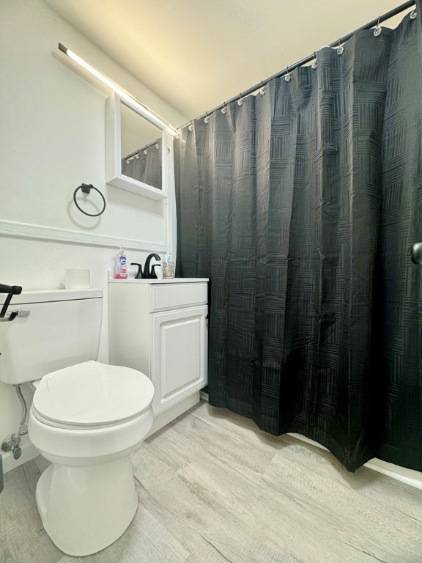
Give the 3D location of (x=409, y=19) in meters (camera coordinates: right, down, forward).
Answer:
(0.80, -1.06, 0.87)

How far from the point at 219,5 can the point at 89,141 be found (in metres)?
0.93

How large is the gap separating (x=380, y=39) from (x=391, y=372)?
4.69 ft

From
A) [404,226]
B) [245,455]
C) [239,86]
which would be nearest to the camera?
[404,226]

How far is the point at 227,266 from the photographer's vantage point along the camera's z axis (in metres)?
1.34

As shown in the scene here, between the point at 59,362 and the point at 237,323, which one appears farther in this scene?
the point at 237,323

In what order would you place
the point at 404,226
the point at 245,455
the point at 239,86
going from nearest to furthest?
the point at 404,226 → the point at 245,455 → the point at 239,86

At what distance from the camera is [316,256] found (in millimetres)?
1071

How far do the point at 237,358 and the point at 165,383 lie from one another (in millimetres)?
443

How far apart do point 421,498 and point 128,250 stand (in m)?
1.85

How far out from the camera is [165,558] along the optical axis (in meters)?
0.68

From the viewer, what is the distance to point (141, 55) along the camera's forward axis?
1286mm

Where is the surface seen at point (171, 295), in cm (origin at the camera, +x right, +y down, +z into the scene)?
(-22, 7, 116)

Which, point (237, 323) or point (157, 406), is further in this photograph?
point (237, 323)

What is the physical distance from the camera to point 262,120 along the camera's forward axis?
1.21 meters

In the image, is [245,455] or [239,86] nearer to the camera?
[245,455]

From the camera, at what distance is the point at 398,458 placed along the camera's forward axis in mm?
933

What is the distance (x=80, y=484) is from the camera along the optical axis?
0.71 metres

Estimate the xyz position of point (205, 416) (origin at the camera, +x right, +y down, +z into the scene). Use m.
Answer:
(-0.03, 0.86, 1.36)

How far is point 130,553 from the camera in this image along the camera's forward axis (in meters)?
0.69

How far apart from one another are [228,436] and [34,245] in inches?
55.7

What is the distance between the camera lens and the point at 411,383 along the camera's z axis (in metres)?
0.89

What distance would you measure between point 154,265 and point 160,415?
2.94 feet
